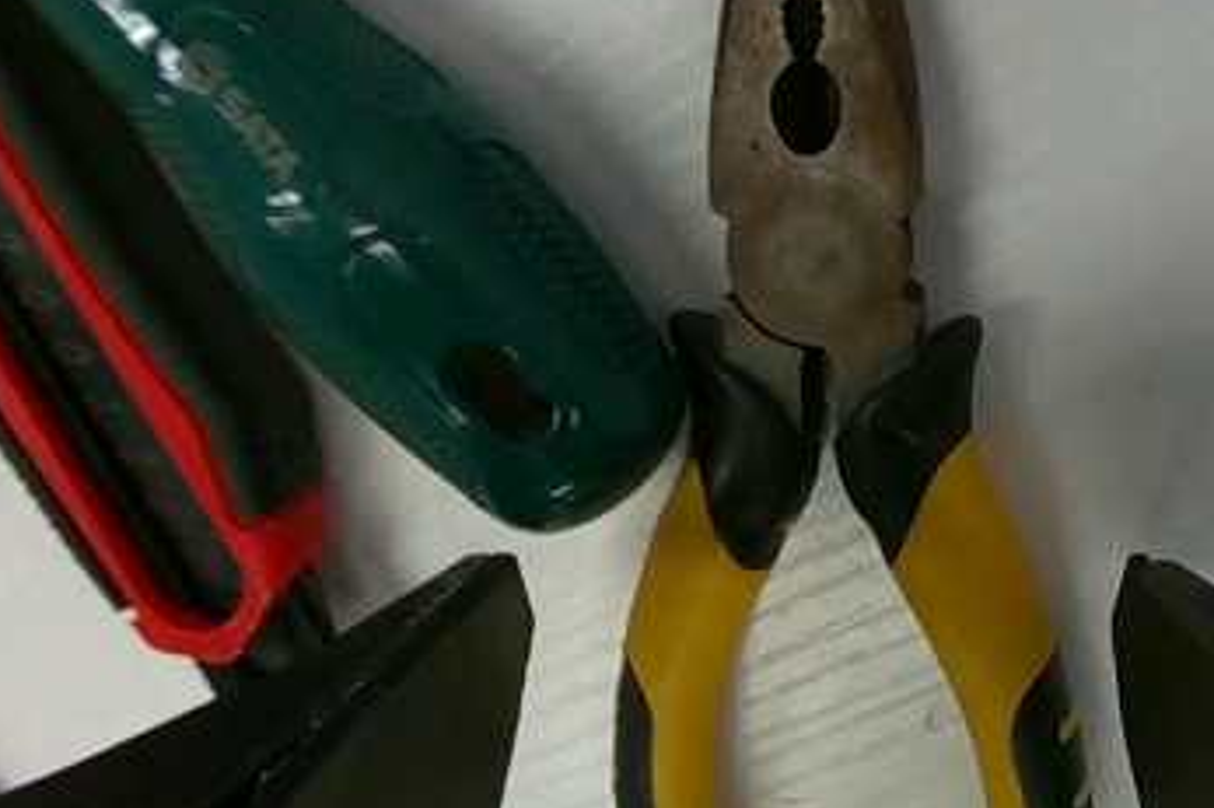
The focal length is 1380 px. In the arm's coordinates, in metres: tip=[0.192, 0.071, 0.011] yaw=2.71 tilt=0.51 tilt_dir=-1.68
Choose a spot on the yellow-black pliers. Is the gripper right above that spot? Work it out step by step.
Yellow-black pliers: pixel (820, 264)
Spot straight below the gripper: (832, 543)
Error right in the image ≈ 0.000 m
Error up in the image ≈ 0.035 m
Image right, in the arm's axes = (cos(yaw), sin(yaw)) = (cos(2.71), sin(2.71)) = (-0.908, 0.418)
Image up, in the arm's axes = (-sin(yaw), cos(yaw)) = (-0.418, -0.908)
Move = error right * image right + error up * image up = 0.000 * (-0.908, 0.418) + 0.035 * (-0.418, -0.908) = (-0.015, -0.032) m
Goal = tip + move = (0.192, 0.071) + (-0.015, -0.032) = (0.177, 0.039) m
Distance to move = sqrt((-0.015)^2 + (-0.032)^2) = 0.035 m
Lined up (within 0.02 m)? 0.035 >= 0.02, so no
